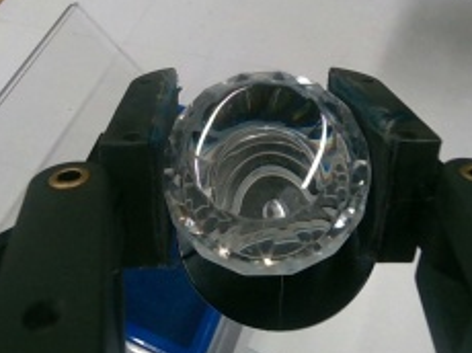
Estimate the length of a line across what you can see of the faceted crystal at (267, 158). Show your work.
Physical size ≈ 4.3 cm
Edge pixels: (267, 72), (267, 273)
Size in pixels = 273 - 72 = 201 px
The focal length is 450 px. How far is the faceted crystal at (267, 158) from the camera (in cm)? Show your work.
Depth = focal length × physical size / size in pixels = 450 × 4.3 / 201 = 9.6 cm
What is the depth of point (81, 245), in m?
0.063
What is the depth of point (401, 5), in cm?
31.0
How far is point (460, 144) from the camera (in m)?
0.247
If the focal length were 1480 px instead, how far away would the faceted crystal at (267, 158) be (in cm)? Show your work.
Depth = focal length × physical size / size in pixels = 1480 × 4.3 / 201 = 31.7 cm
